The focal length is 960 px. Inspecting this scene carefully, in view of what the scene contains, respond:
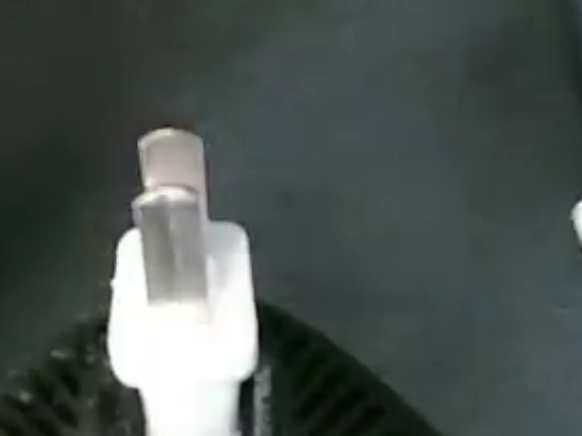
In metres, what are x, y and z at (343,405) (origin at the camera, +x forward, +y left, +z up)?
(0.112, -0.006, -0.022)

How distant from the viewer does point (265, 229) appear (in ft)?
0.646

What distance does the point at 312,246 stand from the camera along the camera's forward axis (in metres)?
0.199

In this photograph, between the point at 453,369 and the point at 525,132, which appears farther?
the point at 453,369

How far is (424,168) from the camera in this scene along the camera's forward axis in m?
0.189

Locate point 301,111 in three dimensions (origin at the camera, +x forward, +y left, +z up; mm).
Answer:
(182, -2, 20)

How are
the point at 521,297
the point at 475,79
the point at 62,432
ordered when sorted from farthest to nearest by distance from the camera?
the point at 521,297, the point at 475,79, the point at 62,432

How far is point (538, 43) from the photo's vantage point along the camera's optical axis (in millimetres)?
174

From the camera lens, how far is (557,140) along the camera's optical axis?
0.185 metres

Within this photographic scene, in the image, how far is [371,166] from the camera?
18.9 centimetres

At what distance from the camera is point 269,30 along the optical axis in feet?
0.570

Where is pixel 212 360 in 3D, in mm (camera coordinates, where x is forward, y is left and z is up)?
(114, 9, -17)

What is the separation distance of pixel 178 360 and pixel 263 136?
0.079 metres

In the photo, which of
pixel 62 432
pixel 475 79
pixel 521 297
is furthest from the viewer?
pixel 521 297

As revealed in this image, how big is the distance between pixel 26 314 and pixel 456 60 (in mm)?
106

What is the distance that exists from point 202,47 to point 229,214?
37mm

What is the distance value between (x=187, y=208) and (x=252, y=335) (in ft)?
0.061

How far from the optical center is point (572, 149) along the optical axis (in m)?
0.186

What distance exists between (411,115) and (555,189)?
3.3cm

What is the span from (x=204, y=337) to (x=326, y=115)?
0.078 meters

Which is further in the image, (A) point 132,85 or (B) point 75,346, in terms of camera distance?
(A) point 132,85

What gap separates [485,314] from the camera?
208 mm

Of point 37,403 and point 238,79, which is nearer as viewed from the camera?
point 37,403
